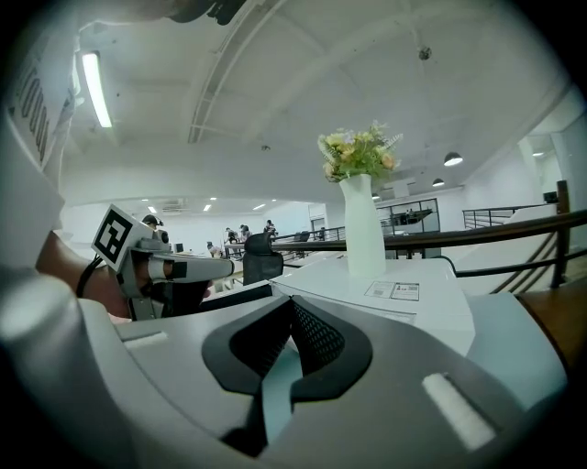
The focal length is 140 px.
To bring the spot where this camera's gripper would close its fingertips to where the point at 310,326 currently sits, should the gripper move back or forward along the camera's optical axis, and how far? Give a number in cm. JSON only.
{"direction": "back", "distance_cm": 3.2}

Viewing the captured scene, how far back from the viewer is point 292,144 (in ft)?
10.949

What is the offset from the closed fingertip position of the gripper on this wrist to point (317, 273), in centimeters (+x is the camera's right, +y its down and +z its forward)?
(7.4, 7.7, 28.6)

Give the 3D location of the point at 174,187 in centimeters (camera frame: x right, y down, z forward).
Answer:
(-247.9, -86.5, 227.1)

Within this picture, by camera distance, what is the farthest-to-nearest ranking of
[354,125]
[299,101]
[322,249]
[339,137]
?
[354,125] → [299,101] → [322,249] → [339,137]

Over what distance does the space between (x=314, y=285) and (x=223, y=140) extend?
145.54 inches

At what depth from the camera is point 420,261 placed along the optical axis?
296 millimetres

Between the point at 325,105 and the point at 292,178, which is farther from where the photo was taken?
the point at 292,178

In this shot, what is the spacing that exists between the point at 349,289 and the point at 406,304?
4.41 inches

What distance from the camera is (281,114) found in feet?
7.771

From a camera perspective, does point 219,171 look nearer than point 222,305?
No

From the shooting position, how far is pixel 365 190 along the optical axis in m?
0.293

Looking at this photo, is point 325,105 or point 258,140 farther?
point 258,140

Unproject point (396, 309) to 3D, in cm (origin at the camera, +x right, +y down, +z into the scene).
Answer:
(14.9, 11.8, 15.9)

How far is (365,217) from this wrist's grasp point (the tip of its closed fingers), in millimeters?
261

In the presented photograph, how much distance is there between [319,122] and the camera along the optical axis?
263.0 centimetres

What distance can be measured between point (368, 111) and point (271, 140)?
2.363m

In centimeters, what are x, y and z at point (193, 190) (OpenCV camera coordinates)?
(-214.5, -83.3, 251.5)

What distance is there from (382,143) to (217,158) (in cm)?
343.1

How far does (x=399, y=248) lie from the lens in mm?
689

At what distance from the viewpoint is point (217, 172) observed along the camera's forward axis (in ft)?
9.074

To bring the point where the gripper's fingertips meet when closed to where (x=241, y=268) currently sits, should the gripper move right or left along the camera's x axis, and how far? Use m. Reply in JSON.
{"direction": "left", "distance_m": 0.654}

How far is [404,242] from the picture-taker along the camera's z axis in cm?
66.1

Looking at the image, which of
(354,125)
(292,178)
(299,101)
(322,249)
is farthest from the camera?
(292,178)

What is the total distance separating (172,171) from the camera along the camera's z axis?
221.2 centimetres

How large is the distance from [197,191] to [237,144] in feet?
4.829

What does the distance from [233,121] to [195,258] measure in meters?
3.303
